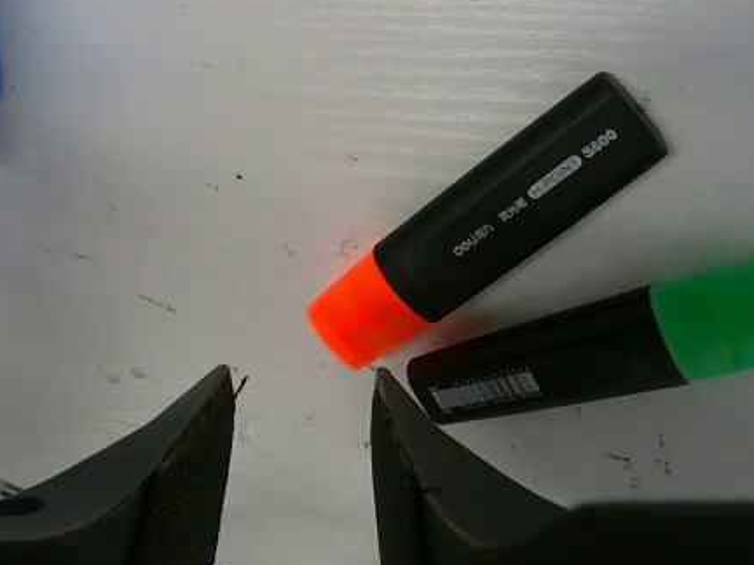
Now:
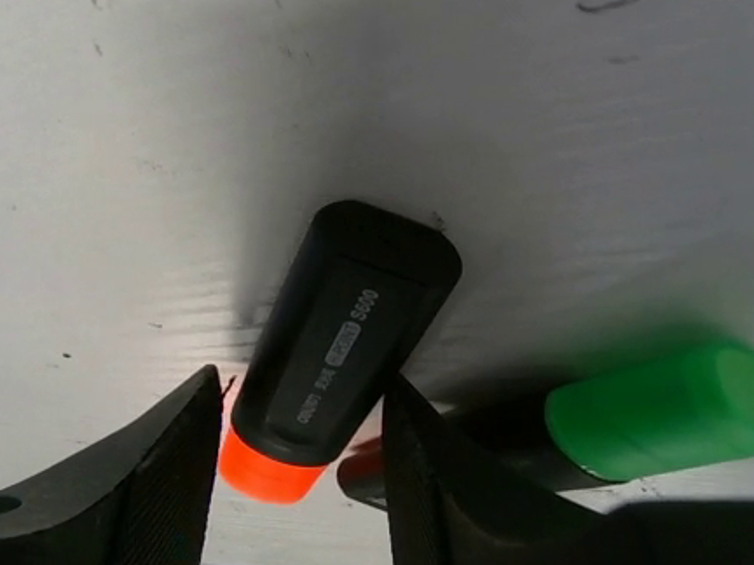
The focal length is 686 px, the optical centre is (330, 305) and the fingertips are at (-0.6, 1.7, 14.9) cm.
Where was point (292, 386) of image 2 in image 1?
[472, 214]
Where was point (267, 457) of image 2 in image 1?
[392, 290]
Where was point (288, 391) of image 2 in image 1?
[464, 219]
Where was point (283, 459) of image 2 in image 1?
[404, 296]
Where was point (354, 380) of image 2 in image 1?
[530, 221]
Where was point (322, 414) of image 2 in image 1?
[477, 252]
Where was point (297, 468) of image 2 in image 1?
[408, 311]
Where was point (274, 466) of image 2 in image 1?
[391, 302]
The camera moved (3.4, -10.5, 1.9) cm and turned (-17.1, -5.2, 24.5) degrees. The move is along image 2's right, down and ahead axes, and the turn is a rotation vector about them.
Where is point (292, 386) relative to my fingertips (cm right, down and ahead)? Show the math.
In image 1: (472, 214)
Lens distortion: small
Corrected for the turn = (472, 214) rotated by (17.1, 5.2, -24.5) degrees = (451, -82)
Disparity in y = -82 − 386 = -468 px
Pixels from centre = -82 − 305 = -387 px
Depth = (focal length × move down − pixels from centre × move ahead) / disparity = (686 × (-10.5) − (-387) × 1.9) / (-468) = (-7203 − (-735.3)) / (-468) = -6467.7 / (-468) = 13.8 cm
Right of the camera = (x − centre x) × depth / focal length = (292 − 330) × 13.8 / 686 = -0.8 cm
Down from the camera = (y − centre y) × depth / focal length = (386 − 305) × 13.8 / 686 = 1.6 cm
Offset = (right, down, depth) − fingertips = (-0.8, 1.6, 13.8) − (-0.6, 1.7, 14.9) = (-0.2, -0.1, -1.1) cm
If I closed now, would that point be between the fingertips? yes
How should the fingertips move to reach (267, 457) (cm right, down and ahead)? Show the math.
In image 1: (392, 290)
Lens distortion: small
Corrected for the turn = (392, 290) rotated by (17.1, 5.2, -24.5) degrees = (401, 42)
Disparity in y = 42 − 457 = -415 px
Pixels from centre = 42 − 305 = -263 px
Depth = (focal length × move down − pixels from centre × move ahead) / disparity = (686 × (-10.5) − (-263) × 1.9) / (-415) = (-7203 − (-499.7)) / (-415) = -6703.3 / (-415) = 16.2 cm
Right of the camera = (x − centre x) × depth / focal length = (267 − 330) × 16.2 / 686 = -1.5 cm
Down from the camera = (y − centre y) × depth / focal length = (457 − 305) × 16.2 / 686 = 3.6 cm
Offset = (right, down, depth) − fingertips = (-1.5, 3.6, 16.2) − (-0.6, 1.7, 14.9) = (-0.9, 1.9, 1.3) cm
If I closed now, would that point be between the fingertips? no
